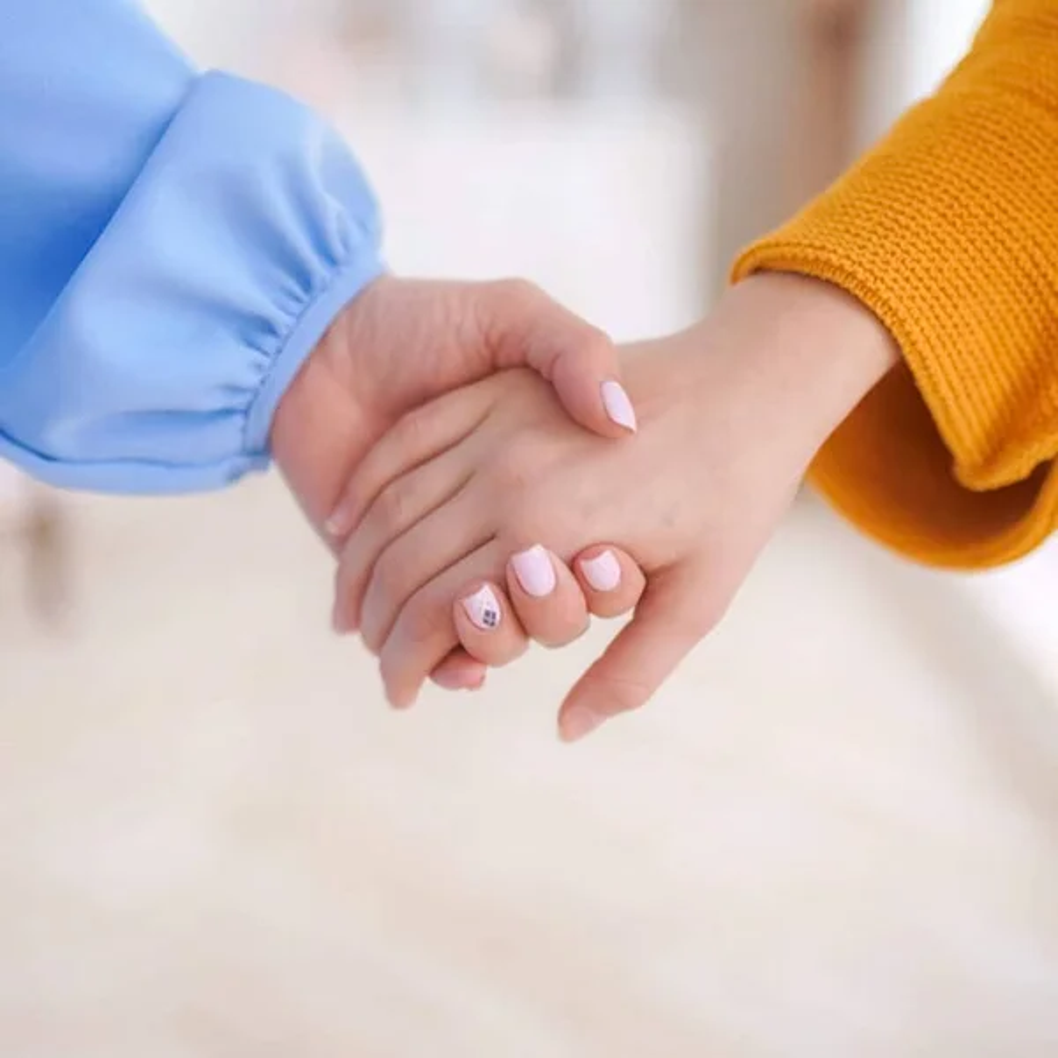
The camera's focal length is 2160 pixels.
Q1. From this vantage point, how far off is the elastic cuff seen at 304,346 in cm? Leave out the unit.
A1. 66.2

